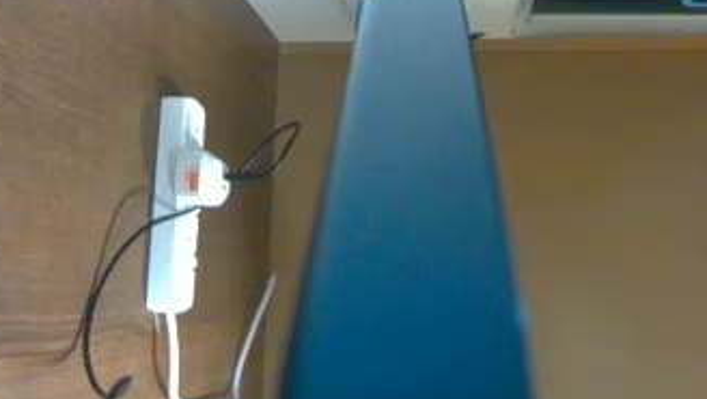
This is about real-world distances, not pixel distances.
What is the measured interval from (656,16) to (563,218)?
0.34 meters

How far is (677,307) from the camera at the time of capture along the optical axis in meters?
0.96

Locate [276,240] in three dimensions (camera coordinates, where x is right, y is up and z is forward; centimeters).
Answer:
(-11.5, -6.3, 109.2)

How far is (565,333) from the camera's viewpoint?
0.98 m

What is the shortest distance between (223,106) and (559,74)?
0.51 meters

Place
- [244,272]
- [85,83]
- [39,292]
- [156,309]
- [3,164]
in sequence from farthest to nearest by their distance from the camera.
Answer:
[244,272]
[156,309]
[85,83]
[39,292]
[3,164]

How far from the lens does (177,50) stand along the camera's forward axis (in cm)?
73.1

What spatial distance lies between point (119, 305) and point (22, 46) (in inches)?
9.40

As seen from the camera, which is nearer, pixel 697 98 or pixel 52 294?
pixel 52 294

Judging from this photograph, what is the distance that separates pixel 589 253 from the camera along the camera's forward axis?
3.259 feet

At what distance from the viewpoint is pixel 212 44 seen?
32.59 inches

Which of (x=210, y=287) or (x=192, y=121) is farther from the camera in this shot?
(x=210, y=287)

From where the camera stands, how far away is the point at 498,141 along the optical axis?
104.1 centimetres

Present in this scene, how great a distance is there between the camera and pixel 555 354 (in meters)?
0.98

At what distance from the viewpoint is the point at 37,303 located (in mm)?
505

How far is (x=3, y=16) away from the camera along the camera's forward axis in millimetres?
463

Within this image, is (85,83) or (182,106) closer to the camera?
(85,83)

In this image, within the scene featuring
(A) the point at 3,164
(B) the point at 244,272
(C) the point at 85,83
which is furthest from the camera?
(B) the point at 244,272

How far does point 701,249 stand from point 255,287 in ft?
2.11

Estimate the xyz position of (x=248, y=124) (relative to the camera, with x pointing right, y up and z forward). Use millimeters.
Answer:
(-140, 103, 973)

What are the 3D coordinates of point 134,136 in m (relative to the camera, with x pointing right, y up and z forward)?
(-0.193, 0.056, 0.644)

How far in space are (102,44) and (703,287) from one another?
32.98 inches

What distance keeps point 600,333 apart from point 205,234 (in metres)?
0.56
